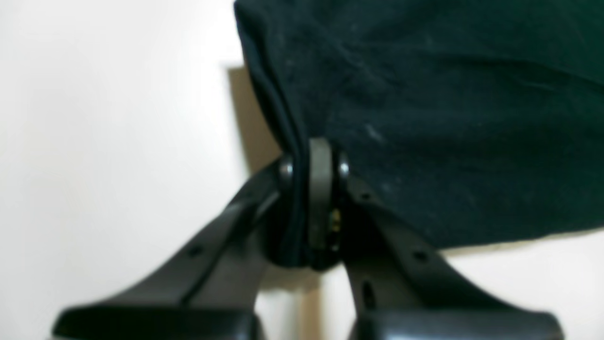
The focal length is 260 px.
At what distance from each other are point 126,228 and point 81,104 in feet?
0.20

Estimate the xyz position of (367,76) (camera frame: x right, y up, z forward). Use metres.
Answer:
(0.034, 0.054, 0.144)

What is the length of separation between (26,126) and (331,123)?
139mm

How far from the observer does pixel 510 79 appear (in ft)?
0.55

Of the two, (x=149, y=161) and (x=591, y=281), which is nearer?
(x=149, y=161)

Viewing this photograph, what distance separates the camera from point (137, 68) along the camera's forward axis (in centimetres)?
12.7

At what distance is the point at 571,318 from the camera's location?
16.1 centimetres

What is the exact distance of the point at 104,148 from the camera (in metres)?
0.12

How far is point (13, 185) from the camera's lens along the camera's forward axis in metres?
0.11

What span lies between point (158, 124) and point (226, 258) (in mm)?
93

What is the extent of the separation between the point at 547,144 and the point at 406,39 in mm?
112

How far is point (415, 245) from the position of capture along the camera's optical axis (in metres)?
0.07

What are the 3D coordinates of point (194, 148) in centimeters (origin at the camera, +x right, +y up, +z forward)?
(-5.6, 1.2, 12.7)

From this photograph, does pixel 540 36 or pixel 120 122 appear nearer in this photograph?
pixel 120 122

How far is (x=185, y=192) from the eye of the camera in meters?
0.12

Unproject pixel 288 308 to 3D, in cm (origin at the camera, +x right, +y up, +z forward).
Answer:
(-0.9, -6.6, 12.5)

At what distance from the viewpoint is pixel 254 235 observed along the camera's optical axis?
7.8 centimetres

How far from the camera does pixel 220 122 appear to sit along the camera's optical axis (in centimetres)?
13.2

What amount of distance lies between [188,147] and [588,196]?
0.791 feet

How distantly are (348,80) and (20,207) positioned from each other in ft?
0.53
